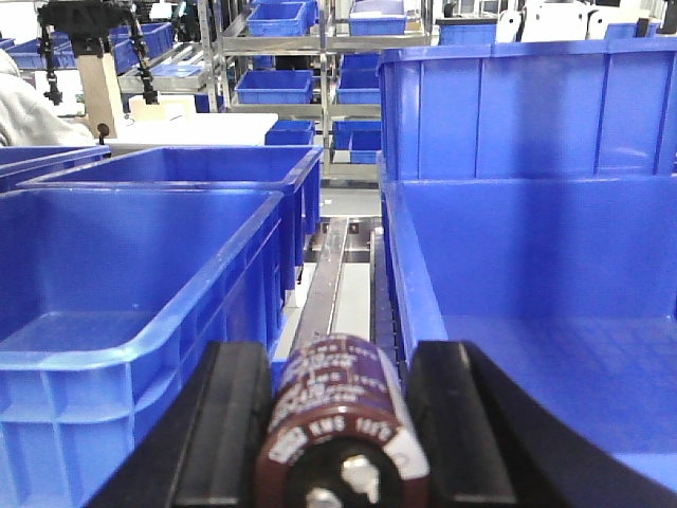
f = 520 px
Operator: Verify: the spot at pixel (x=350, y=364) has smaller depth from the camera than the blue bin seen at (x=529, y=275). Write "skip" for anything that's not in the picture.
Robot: Yes
